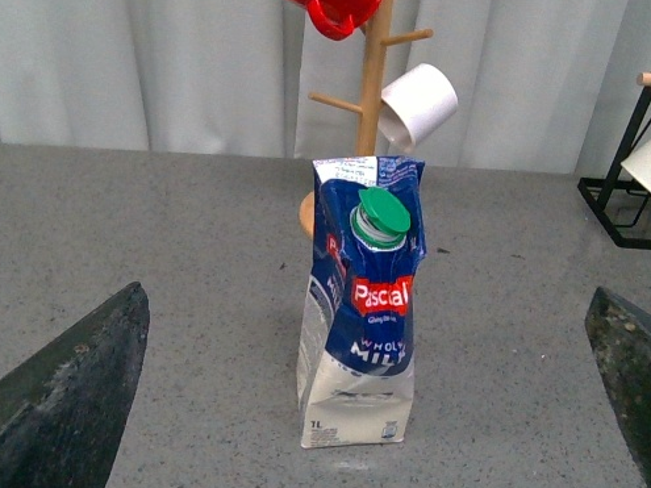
**Question:** Suppose you drive the end effector forward by 250 mm. Would you still come up short of the Pascal whole milk carton near (355, 350)? Reply YES or NO.
**Answer:** NO

**Question:** In the gripper's own coordinates, how far up or down is the Pascal whole milk carton near (355, 350) from its approach axis? Use millimeters. Leave out the unit. Positive means down.
**Answer:** 145

